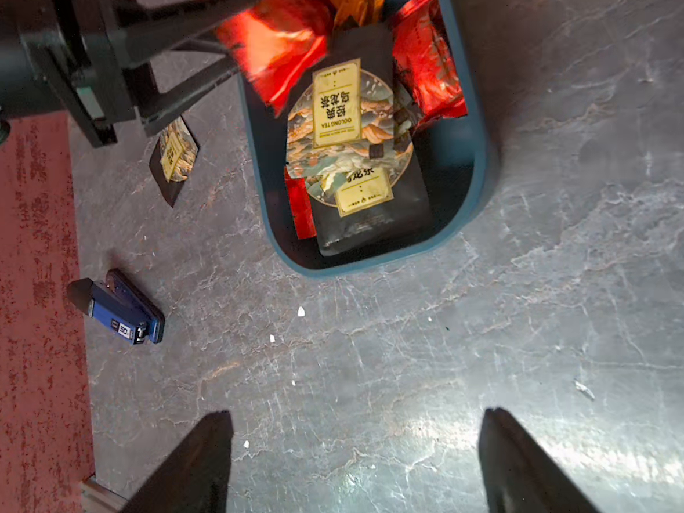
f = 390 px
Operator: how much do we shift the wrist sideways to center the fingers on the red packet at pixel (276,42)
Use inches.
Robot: 1.7 in to the left.
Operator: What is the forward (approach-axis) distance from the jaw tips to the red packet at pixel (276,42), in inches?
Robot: 6.6 in.
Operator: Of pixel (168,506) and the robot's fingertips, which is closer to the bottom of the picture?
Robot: Pixel (168,506).
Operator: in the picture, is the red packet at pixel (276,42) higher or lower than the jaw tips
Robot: Higher.
